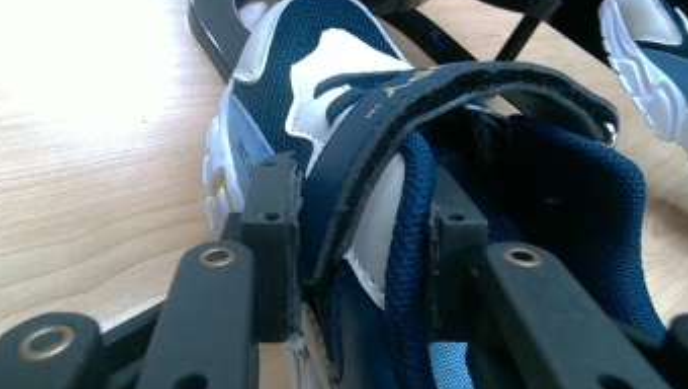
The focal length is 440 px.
Prompt: What's the camera depth reading for point (678, 290)?
Response: 32.5 cm

Prompt: Depth of point (539, 294) from the viewer?
Response: 6.6 cm

Prompt: Depth of point (373, 47) from the viewer?
Response: 17.0 cm

